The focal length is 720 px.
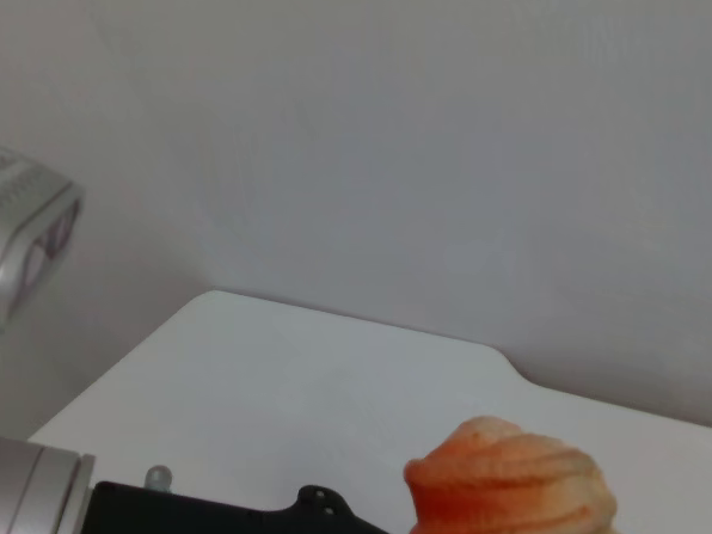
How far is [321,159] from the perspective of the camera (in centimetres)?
49.3

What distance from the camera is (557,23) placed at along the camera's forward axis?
33.3cm

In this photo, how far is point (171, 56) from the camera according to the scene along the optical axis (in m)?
0.509

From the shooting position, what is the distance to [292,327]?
0.624m

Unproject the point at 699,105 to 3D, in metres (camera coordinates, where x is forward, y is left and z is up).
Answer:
(0.320, -0.151, 0.071)

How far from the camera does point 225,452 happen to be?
0.530 m

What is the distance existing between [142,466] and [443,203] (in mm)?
307

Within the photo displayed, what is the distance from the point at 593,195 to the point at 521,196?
43mm

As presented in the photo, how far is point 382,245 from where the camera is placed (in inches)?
20.46

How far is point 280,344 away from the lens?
61.1cm

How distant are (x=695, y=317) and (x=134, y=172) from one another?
1.537 ft

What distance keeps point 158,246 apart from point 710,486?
531 mm

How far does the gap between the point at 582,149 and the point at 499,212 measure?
7.4cm

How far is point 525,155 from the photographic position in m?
0.393

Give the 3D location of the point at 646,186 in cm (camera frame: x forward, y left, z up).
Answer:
(36.2, -14.5, 4.0)

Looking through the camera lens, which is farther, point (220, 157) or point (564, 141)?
point (220, 157)

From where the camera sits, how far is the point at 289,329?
0.623 metres

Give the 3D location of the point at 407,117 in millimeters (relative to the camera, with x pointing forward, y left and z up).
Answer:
(424, -30, 88)

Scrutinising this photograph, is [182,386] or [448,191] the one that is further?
[182,386]

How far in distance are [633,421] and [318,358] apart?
0.821 ft

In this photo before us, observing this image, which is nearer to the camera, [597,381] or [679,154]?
[679,154]
